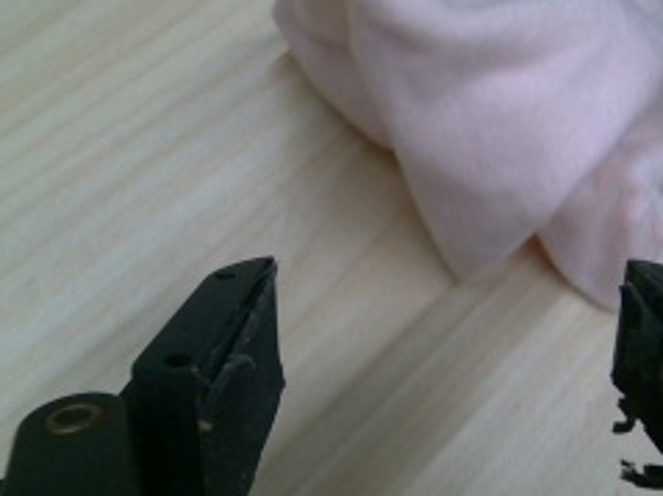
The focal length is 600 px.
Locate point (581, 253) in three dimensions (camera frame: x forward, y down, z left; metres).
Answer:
(0.137, 0.001, -0.059)

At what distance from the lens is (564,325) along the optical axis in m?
0.14

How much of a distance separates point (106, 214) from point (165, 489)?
0.09 m

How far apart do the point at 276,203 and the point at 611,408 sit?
0.09m

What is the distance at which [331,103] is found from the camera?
6.12 inches

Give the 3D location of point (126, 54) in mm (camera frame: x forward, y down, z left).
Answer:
(155, -47, 50)

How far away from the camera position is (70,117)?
0.487 ft

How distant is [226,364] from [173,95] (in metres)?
0.09

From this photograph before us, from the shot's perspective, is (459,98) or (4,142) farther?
(4,142)

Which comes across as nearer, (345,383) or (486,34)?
(486,34)

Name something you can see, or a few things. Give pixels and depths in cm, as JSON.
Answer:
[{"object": "bunched sock", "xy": [531, 106], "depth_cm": 10.7}]

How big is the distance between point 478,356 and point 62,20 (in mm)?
130

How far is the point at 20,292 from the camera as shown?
134mm

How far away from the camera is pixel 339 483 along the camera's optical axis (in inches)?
4.96

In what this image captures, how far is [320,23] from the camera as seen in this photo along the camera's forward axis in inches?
5.26

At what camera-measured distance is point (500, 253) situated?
0.405 ft

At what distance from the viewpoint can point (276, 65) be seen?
0.16 m

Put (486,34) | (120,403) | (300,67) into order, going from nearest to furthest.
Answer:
(120,403)
(486,34)
(300,67)
